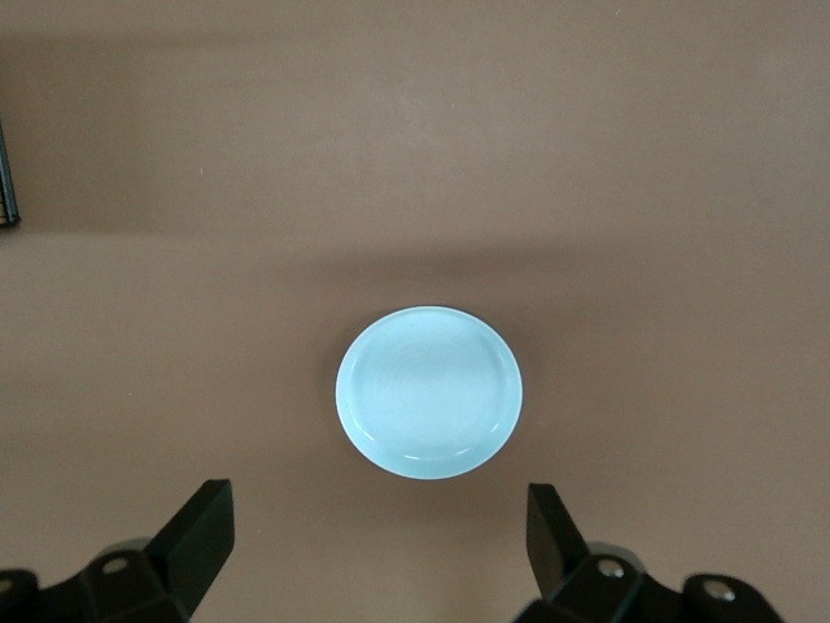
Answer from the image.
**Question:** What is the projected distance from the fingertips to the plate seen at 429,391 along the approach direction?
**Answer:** About 34 cm

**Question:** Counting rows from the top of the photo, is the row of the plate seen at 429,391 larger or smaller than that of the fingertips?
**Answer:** Smaller

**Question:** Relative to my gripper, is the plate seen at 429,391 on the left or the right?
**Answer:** Right

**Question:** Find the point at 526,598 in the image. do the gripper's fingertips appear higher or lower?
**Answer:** Higher

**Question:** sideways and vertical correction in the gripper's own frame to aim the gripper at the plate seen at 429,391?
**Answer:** Right: 3 cm / down: 6 cm

